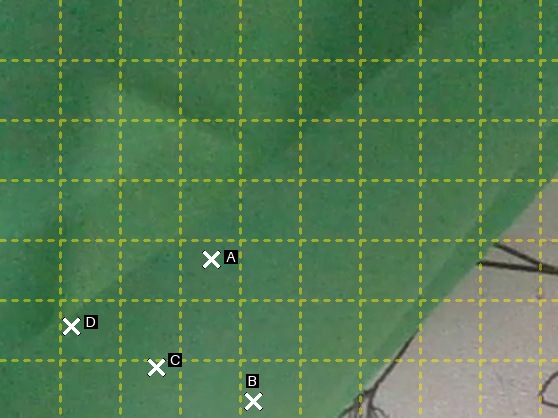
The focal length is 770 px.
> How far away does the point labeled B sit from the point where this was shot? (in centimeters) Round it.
8
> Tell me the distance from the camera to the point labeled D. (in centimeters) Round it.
9
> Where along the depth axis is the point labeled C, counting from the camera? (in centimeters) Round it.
8
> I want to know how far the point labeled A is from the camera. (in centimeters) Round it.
8
